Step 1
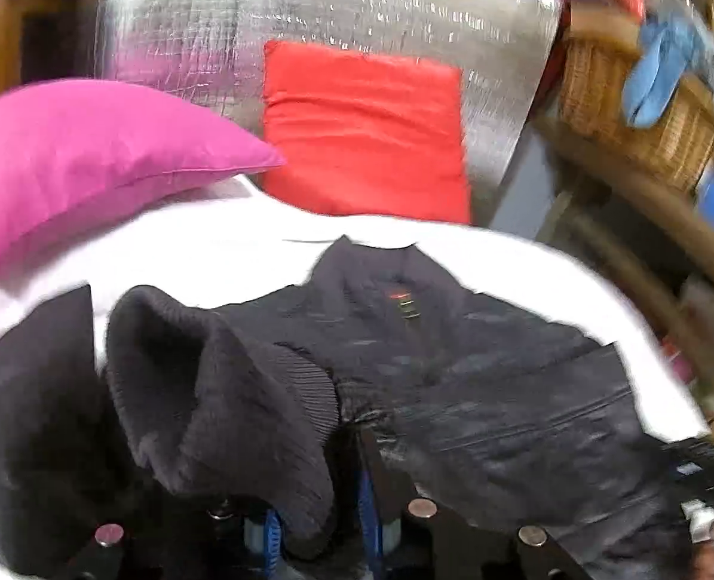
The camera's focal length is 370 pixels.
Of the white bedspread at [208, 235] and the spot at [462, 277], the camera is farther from the spot at [462, 277].
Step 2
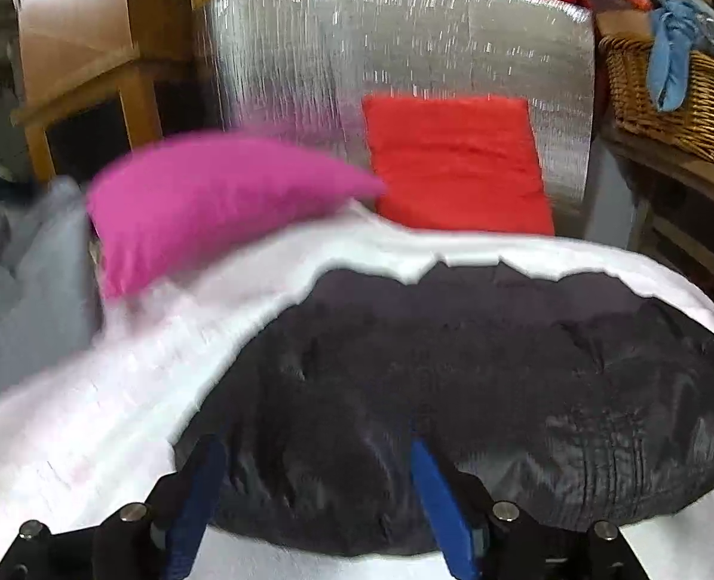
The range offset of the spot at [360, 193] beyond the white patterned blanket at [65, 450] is 25 centimetres.
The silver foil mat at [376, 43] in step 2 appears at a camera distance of 73 centimetres.
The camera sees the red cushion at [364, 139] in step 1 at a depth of 61 centimetres.
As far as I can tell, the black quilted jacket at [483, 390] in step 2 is 25 centimetres from the camera.
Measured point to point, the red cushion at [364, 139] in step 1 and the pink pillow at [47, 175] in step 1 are 51 centimetres apart.
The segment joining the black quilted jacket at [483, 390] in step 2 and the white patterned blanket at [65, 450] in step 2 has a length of 38 centimetres.
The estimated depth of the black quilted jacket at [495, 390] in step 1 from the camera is 30 centimetres.
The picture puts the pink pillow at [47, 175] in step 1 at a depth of 20 centimetres.
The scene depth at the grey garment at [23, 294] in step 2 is 38 centimetres.
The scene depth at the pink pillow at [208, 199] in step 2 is 40 centimetres.
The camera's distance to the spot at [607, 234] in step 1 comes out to 83 centimetres.
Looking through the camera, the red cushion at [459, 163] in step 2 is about 72 centimetres away.
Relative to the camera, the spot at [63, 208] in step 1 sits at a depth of 22 centimetres.
